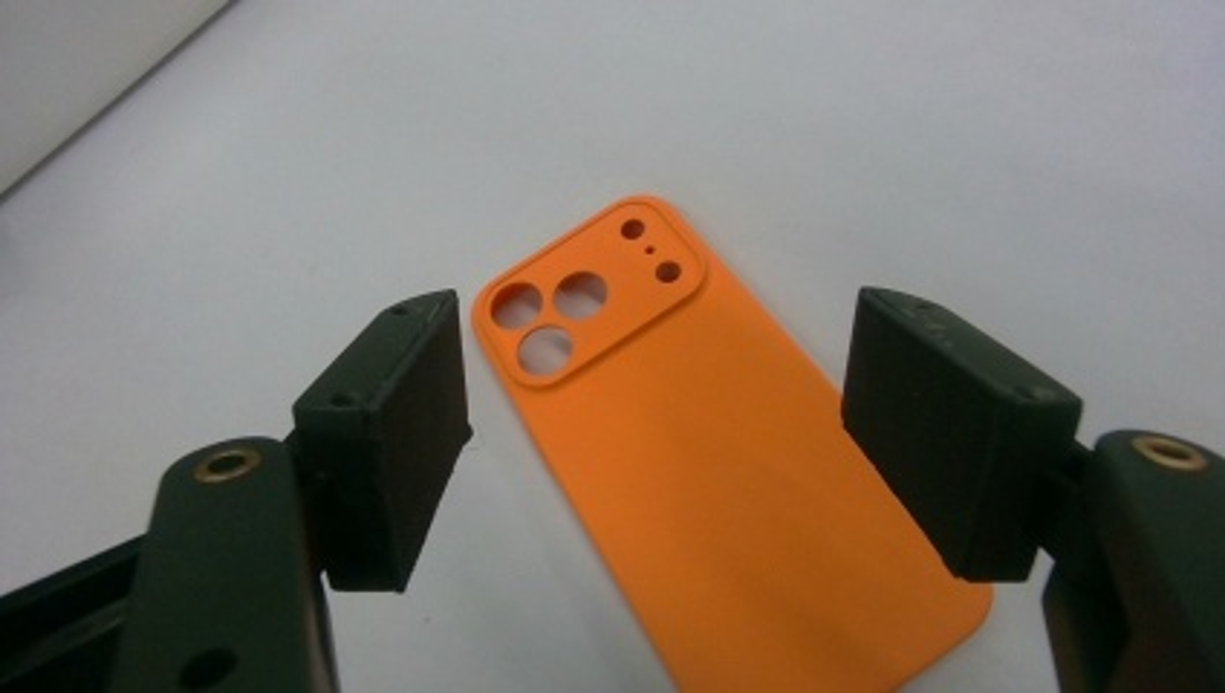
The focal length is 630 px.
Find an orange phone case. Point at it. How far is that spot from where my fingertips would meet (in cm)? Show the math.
Where the fingertips would meet: at (661, 382), depth ~ 11.2 cm
Orange phone case: at (793, 593), depth ~ 14.8 cm
Ahead = object depth - fingertip depth = 14.8 - 11.2 = 3.6 cm
Right of the fingertips ~ 3.4 cm
Down from the fingertips ~ 5.2 cm
Total distance = sqrt(ahead**2 + right**2 + down**2) = sqrt(3.6**2 + 3.4**2 + 5.2**2) = 7.2 cm
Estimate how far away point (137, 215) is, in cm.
27.4
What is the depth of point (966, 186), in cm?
19.4
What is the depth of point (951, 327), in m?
0.087
